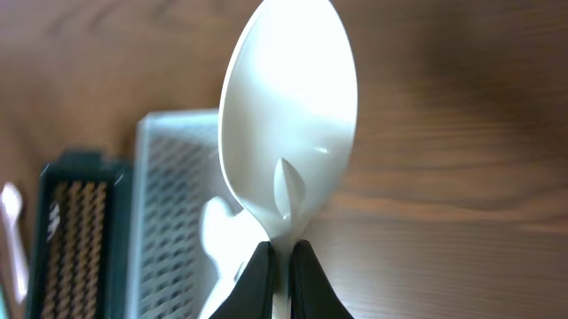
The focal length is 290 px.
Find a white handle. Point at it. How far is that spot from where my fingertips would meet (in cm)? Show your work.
Where the fingertips would meet: at (280, 263), depth ≈ 9.5 cm
White handle: at (20, 275), depth ≈ 40.3 cm
Ahead = object depth - fingertip depth = 40.3 - 9.5 = 30.8 cm
Right of the fingertips ≈ -36.7 cm
Down from the fingertips ≈ 13.0 cm
Total distance = √(ahead² + right² + down²) = √(30.8² + (-36.7)² + 13.0²) = 49.6 cm
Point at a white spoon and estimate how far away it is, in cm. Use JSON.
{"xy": [288, 105], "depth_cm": 12.2}
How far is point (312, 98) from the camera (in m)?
0.122
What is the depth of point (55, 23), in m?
0.442
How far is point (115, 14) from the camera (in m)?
0.403
